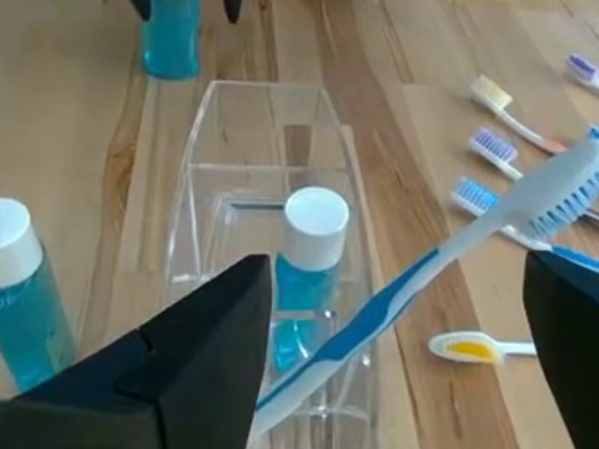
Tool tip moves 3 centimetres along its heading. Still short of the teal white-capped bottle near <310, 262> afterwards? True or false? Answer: True.
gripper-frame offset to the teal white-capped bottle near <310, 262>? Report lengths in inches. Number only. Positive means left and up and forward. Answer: +1.0, -1.7, +3.2
